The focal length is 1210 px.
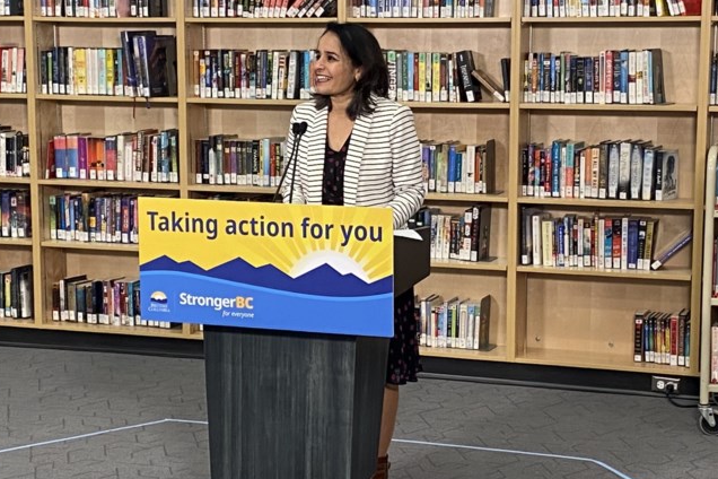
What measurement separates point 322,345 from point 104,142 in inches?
137

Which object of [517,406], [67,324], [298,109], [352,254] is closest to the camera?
[352,254]

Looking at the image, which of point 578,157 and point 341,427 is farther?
point 578,157

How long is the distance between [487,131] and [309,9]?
45.1 inches

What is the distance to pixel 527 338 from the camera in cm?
656

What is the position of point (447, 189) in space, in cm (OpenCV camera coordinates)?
(46, -26, 636)

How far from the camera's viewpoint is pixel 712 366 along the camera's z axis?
5419 mm

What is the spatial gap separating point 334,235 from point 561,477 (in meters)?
1.78

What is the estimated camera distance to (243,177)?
665 centimetres

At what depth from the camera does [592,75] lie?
6.05 meters

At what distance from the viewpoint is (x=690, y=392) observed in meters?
6.03

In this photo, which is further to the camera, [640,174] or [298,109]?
[640,174]

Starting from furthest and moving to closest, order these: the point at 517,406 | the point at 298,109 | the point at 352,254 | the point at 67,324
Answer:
1. the point at 67,324
2. the point at 517,406
3. the point at 298,109
4. the point at 352,254

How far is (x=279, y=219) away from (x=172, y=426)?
215 cm

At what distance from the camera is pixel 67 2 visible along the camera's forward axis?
6808 mm

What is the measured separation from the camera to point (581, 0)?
6.02 metres

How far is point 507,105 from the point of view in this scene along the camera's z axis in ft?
20.3

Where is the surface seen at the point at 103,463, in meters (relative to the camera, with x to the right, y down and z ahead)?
(-1.06, 0.93, 4.96)

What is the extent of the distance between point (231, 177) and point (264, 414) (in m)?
2.95

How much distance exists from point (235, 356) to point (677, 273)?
2.93 meters

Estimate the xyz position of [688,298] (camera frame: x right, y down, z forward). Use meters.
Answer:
(1.70, 0.31, 6.27)

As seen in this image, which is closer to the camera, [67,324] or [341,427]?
[341,427]

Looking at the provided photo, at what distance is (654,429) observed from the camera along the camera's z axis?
5.51 m
